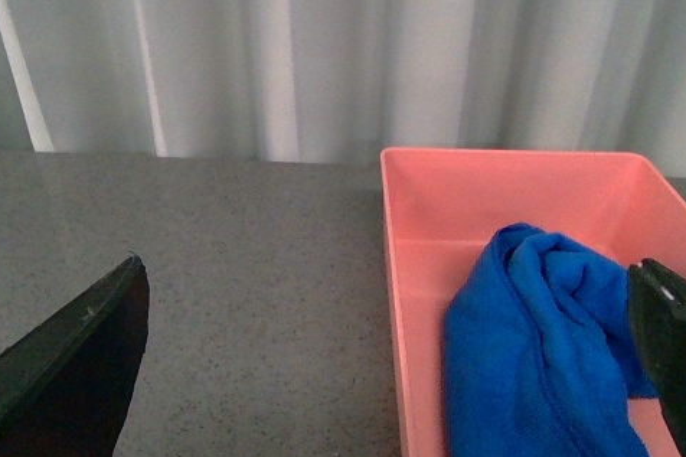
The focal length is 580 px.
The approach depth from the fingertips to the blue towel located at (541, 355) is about 7in.
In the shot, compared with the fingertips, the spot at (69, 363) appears lower.
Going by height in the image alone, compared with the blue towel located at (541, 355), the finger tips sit higher.
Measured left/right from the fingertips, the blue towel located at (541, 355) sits 5in to the right.
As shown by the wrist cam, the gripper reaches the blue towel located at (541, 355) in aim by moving down.
